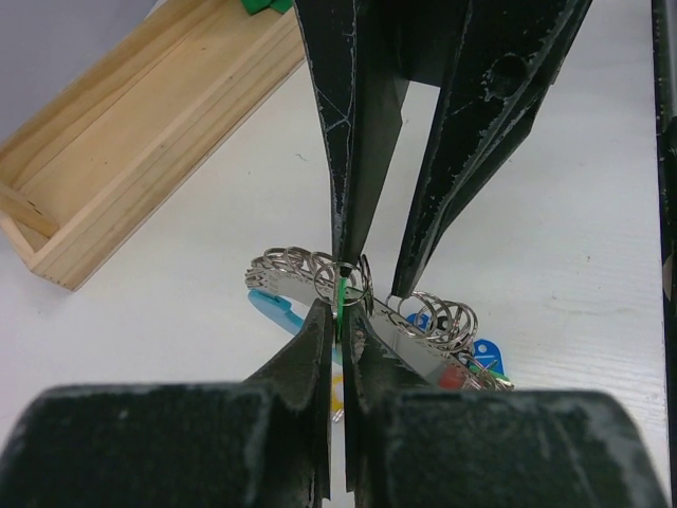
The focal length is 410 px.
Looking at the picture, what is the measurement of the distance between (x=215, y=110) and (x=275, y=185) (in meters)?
0.112

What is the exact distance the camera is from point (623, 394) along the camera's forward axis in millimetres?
251

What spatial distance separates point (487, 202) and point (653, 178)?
0.397 feet

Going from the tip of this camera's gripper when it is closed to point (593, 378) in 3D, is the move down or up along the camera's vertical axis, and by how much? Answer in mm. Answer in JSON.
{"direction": "down", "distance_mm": 60}

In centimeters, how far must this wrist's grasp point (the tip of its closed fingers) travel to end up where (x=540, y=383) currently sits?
18.9

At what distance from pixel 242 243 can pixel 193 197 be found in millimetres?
96

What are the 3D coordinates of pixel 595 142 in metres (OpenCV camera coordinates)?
(0.205, -0.091, 0.336)

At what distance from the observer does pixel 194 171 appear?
1.495 ft

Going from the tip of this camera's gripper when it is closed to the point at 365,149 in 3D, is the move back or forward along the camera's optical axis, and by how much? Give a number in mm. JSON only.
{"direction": "back", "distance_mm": 29}

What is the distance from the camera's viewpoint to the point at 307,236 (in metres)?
0.372

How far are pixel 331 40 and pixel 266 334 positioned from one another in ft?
0.894

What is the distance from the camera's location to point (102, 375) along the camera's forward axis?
0.365m

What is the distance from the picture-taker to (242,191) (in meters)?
0.422

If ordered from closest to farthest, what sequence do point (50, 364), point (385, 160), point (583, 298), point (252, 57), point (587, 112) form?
point (385, 160) → point (583, 298) → point (587, 112) → point (50, 364) → point (252, 57)

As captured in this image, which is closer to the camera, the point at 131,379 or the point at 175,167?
the point at 131,379

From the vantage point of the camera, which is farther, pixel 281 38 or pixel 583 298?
pixel 281 38

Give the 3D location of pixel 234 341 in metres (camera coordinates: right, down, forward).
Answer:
(-0.092, 0.073, 0.344)

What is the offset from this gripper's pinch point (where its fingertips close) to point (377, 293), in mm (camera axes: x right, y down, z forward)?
(28, 13, 178)

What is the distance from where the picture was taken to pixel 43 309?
0.423 meters

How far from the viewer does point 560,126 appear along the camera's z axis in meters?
0.352

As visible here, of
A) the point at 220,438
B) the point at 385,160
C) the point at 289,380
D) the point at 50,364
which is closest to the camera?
the point at 220,438

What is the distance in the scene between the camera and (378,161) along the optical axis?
0.443ft

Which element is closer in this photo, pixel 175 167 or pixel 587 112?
pixel 587 112

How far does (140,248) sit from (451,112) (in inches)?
15.97

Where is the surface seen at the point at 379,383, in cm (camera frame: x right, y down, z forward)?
(0.6, 2.4, 7.6)

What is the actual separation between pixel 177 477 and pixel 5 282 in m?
0.568

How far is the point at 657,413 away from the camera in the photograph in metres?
0.242
